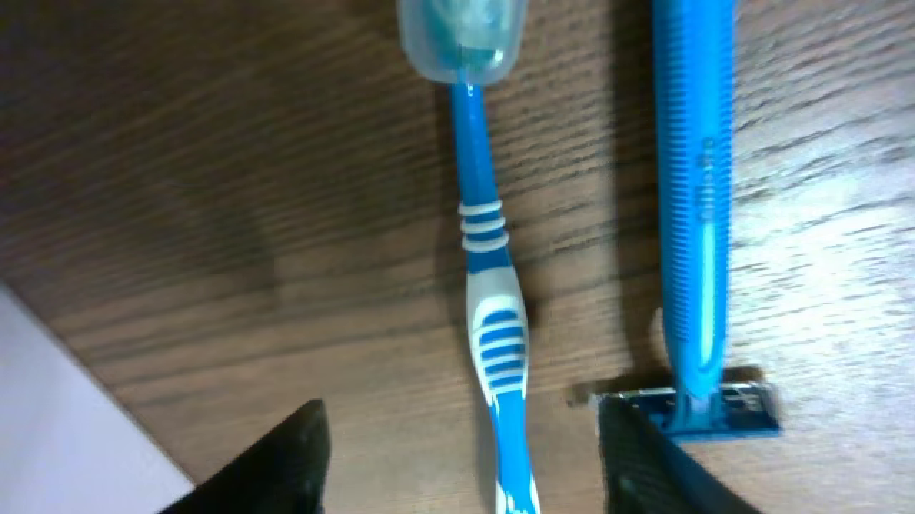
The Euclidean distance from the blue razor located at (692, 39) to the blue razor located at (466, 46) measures 36mm.
